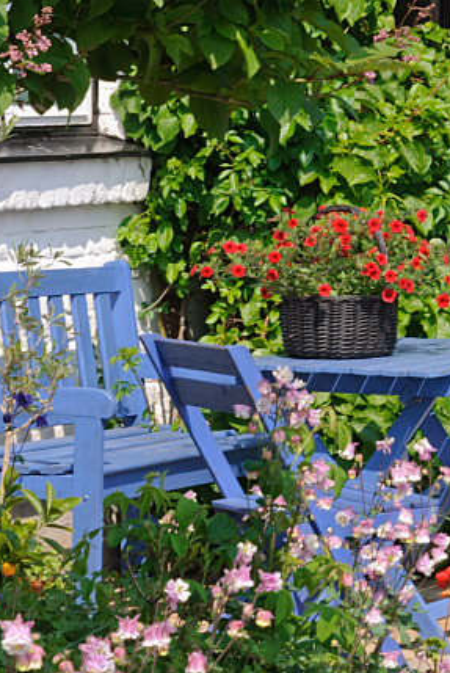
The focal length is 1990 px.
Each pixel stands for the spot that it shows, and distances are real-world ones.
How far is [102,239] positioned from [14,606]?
3.31 meters

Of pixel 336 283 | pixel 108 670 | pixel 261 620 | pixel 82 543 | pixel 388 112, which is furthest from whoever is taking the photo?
pixel 388 112

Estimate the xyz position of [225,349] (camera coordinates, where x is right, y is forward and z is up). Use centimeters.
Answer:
(0, 475, -3)

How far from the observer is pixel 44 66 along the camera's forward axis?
2.66m

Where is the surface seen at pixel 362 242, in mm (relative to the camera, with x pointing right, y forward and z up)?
(396, 5731, 269)

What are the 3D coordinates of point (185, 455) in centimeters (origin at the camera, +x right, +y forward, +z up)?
(-10, 527, -32)

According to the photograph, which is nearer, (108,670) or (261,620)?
(108,670)

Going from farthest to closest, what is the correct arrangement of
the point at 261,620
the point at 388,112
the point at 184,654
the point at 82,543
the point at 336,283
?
the point at 388,112
the point at 336,283
the point at 82,543
the point at 184,654
the point at 261,620

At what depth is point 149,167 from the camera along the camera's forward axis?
7.05m

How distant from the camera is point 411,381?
5103 mm

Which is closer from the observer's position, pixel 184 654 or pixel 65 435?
pixel 184 654

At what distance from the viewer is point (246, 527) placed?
4.31 metres

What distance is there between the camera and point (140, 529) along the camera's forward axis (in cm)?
417

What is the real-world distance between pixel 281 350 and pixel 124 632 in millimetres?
3171

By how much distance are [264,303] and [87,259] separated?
2.28 feet

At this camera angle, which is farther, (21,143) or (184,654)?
(21,143)

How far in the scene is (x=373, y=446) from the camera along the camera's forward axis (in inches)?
251

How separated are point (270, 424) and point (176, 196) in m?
2.23

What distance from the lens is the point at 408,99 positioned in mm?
6627

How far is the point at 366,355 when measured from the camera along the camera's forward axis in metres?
5.43

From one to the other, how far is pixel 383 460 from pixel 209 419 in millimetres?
1578

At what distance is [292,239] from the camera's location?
5.78 meters

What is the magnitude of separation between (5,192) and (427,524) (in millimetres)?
3405
